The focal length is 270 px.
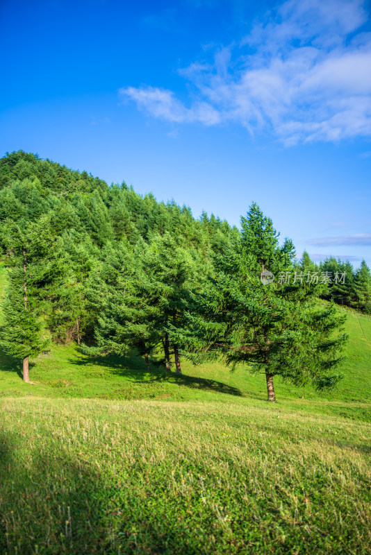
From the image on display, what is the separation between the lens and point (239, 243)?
2228 cm

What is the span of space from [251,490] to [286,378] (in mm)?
18175

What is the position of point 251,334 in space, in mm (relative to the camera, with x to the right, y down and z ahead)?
(4957, 4328, 20203)

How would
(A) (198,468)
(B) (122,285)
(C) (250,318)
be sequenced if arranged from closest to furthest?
(A) (198,468) < (C) (250,318) < (B) (122,285)

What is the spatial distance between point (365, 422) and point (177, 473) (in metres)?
15.9

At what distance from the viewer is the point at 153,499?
4.70m

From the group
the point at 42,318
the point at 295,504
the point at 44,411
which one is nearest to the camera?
the point at 295,504

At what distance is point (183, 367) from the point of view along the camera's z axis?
39.2 m

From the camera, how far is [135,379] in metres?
28.0

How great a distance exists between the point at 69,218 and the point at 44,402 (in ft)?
241

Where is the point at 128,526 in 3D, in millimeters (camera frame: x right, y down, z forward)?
(-875, 3858, 4133)

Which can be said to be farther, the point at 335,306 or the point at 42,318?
the point at 42,318

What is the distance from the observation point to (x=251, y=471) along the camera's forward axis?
5652 mm

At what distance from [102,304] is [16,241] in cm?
1587

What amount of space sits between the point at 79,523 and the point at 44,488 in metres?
1.26

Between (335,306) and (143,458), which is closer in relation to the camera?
(143,458)

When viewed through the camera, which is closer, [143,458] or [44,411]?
[143,458]

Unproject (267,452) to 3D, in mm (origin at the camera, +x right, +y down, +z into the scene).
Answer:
(2117, 4510, 6879)

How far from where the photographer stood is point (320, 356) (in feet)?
67.9

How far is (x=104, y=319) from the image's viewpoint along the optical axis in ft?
125

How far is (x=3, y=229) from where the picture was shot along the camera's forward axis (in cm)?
6588

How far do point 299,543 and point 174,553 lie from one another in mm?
1815

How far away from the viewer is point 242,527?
164 inches
